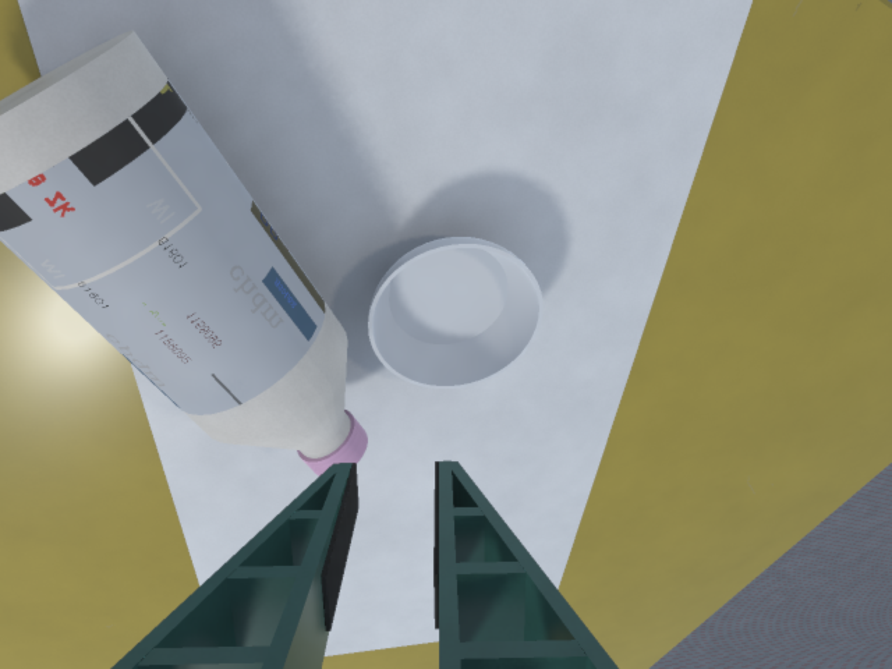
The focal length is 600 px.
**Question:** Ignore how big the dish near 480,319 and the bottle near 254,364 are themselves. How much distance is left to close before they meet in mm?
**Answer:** 9

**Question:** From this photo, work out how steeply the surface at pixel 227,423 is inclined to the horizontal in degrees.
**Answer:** 16

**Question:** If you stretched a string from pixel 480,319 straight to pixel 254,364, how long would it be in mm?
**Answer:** 117

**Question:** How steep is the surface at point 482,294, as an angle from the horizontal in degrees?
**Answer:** 0

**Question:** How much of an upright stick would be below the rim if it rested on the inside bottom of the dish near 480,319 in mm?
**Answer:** 20

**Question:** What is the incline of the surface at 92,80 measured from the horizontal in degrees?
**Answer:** 51

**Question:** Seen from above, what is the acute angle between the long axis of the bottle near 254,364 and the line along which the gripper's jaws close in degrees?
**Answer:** 67

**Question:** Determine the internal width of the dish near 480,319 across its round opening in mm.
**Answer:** 73

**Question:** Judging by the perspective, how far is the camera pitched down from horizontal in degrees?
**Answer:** 52

